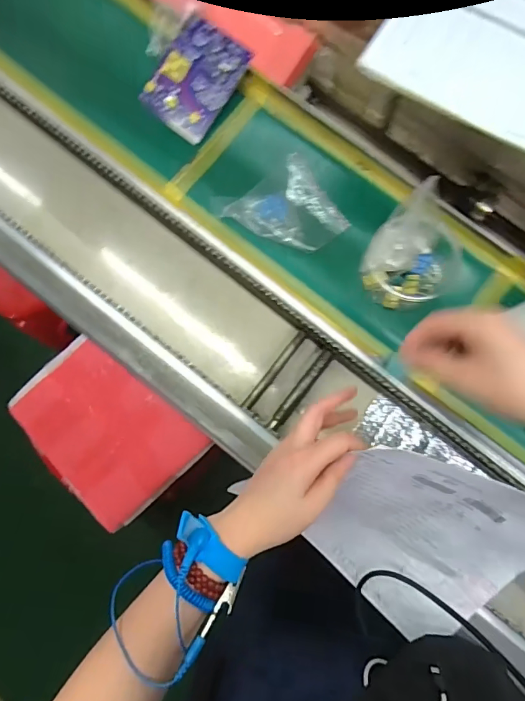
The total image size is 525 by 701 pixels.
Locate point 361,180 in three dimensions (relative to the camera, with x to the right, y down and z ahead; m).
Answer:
(0.122, -0.211, 0.533)

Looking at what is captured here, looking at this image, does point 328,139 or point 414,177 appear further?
point 414,177

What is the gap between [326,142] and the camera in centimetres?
53.7

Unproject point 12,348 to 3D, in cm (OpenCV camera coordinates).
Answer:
(-96.8, -0.8, 166.6)

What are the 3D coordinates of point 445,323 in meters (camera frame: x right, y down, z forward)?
(0.133, -0.020, 0.314)

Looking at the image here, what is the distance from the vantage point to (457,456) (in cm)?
59.4

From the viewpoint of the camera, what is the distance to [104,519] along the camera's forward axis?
0.772 meters

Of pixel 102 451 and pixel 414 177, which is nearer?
pixel 414 177

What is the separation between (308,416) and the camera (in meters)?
0.354

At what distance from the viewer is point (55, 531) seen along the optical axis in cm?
196.3

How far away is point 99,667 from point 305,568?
32.8 centimetres

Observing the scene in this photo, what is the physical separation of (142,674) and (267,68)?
62.0cm

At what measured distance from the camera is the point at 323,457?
0.332 meters

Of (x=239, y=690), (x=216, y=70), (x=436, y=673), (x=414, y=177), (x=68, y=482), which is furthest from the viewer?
(x=68, y=482)

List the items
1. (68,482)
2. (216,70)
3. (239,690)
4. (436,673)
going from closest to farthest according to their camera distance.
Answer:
(436,673) → (239,690) → (216,70) → (68,482)

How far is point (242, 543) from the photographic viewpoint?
322mm

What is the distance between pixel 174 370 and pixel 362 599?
0.334 metres

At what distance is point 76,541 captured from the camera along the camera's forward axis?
201.5cm

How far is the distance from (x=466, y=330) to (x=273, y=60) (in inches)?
16.77

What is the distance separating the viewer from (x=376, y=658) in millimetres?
440

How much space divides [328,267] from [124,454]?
20.55 inches

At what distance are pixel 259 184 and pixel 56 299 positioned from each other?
0.283m

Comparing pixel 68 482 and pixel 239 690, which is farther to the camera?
pixel 68 482
